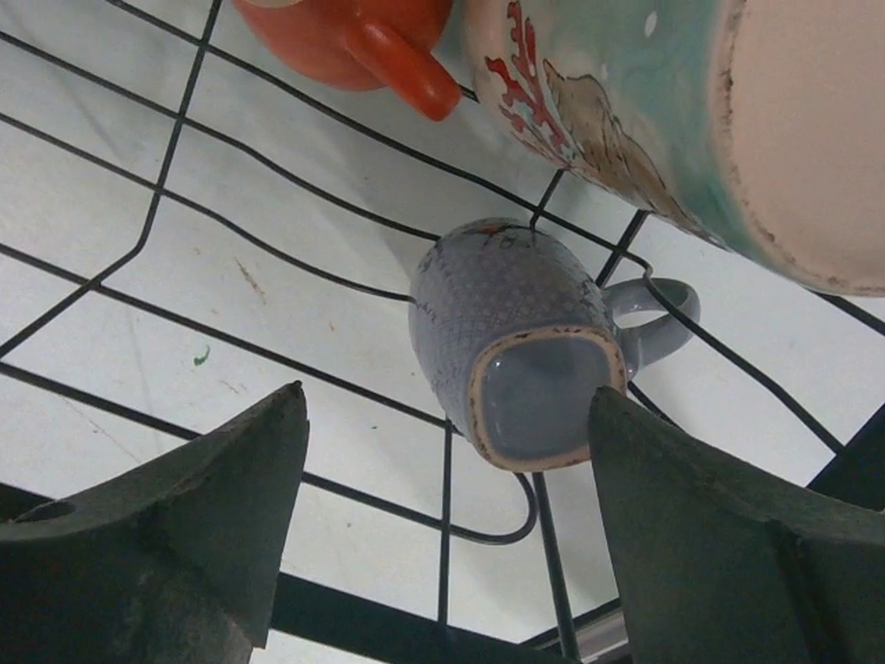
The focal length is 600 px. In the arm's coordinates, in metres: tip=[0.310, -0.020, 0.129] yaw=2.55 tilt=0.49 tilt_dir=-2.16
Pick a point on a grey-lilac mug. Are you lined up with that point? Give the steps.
Grey-lilac mug: pixel (519, 339)
Spot straight below the gripper: (447, 380)
Offset right in the image: about 0.019 m
Offset up in the image: about 0.014 m
Image right, in the arm's axes = (cos(yaw), sin(yaw)) = (cos(2.55), sin(2.55)) = (-0.830, 0.558)
Image up, in the arm's axes = (-sin(yaw), cos(yaw)) = (-0.558, -0.830)
Move = offset right * image right + offset up * image up = 0.019 * (-0.830, 0.558) + 0.014 * (-0.558, -0.830) = (-0.024, -0.001) m
New position = tip + move = (0.310, -0.020) + (-0.024, -0.001) = (0.286, -0.021) m
Distance to move = sqrt((-0.024)^2 + (-0.001)^2) = 0.024 m
Lined up (within 0.02 m)? 0.024 >= 0.02, so no
